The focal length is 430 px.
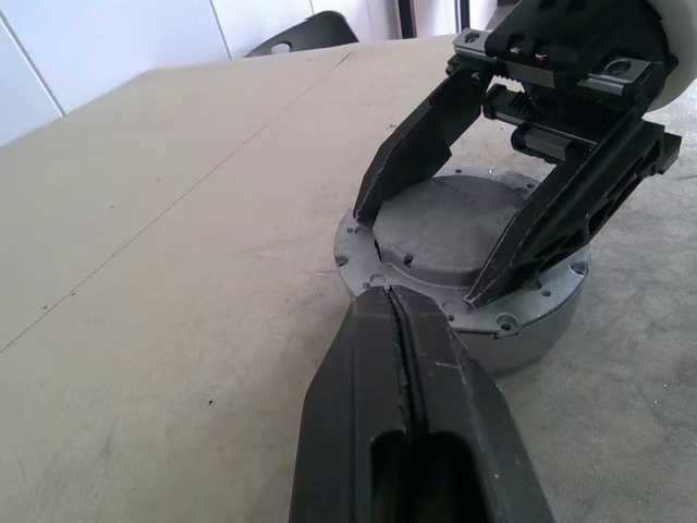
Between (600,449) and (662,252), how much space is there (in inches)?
3.94

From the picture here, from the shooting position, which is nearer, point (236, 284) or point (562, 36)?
point (562, 36)

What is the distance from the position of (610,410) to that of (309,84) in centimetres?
43.6

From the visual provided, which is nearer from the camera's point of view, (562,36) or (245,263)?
(562,36)

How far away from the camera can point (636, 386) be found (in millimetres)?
136

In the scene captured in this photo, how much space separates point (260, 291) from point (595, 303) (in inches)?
5.79

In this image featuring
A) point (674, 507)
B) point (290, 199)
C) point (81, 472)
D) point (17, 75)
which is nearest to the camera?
point (674, 507)

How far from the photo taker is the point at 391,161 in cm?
16.4

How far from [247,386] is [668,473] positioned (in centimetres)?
13.9

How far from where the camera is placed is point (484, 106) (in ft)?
0.57

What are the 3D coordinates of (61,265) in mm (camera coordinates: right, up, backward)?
(-187, -2, -274)

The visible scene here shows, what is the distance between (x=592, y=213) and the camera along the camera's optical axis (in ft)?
0.39

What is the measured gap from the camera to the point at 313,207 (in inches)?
10.43

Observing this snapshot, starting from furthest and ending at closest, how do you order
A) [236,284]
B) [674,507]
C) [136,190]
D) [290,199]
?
[136,190] > [290,199] > [236,284] > [674,507]

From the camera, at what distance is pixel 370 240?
0.16 m

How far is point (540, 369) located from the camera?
145mm

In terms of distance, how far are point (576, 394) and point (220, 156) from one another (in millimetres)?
316

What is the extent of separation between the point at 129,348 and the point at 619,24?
0.744 ft

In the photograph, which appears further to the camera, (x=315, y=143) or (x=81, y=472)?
(x=315, y=143)

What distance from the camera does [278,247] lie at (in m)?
0.24

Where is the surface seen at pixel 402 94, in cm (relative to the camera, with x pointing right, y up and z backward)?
(4.8, 15.4, -39.1)

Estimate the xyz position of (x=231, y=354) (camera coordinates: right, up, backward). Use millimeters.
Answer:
(-51, -40, -185)

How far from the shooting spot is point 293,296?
0.672 feet
